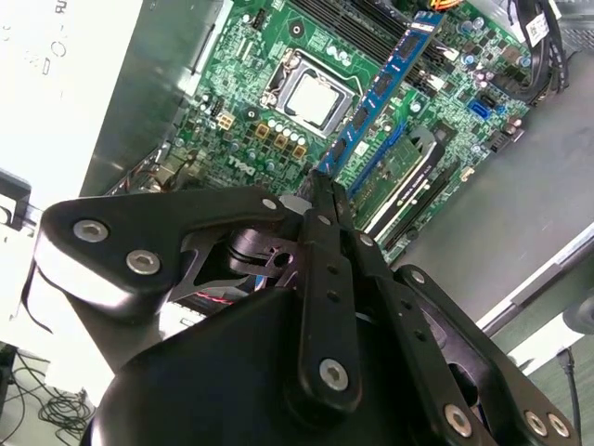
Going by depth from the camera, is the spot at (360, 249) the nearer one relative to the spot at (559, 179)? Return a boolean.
True
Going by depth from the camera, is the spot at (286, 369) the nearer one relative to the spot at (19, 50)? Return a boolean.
True
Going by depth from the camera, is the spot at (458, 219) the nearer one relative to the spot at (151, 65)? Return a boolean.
False
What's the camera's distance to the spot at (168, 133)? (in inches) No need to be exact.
13 inches.
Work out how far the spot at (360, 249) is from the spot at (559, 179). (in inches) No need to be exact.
8 inches.
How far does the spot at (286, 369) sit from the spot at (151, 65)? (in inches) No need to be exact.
8 inches.
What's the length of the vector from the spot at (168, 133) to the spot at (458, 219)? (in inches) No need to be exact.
10 inches.
